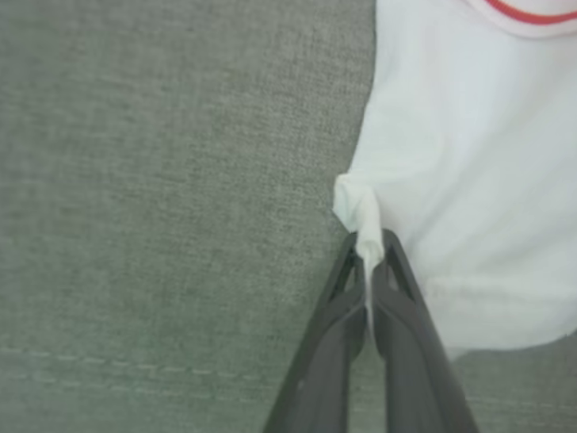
[request] At what distance from the camera does the spot at (163, 172) appear?
[reply] 105 mm
[request] Camera-to-spot at (4, 22) range?
[reply] 105 mm
[request] How far into the scene is the spot at (158, 77), counting from the camera?
[reply] 103 mm
